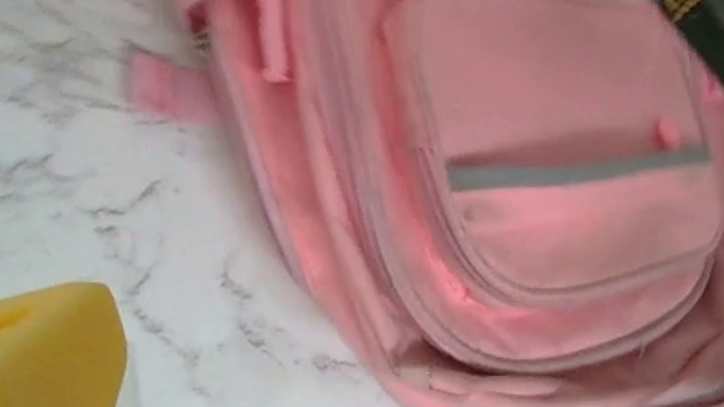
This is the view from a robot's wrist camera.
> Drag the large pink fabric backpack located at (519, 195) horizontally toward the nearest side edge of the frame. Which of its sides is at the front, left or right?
right
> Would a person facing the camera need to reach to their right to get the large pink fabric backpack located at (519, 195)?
no
